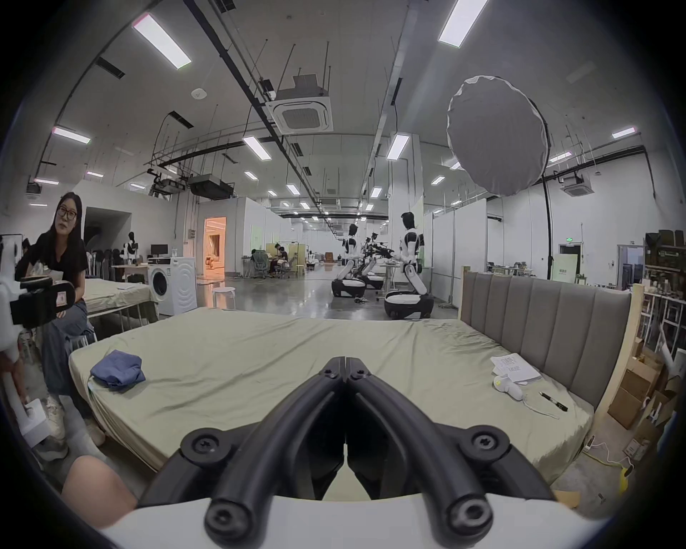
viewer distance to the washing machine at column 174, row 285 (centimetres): 223
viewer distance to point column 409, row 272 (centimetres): 287
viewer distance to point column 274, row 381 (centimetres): 57
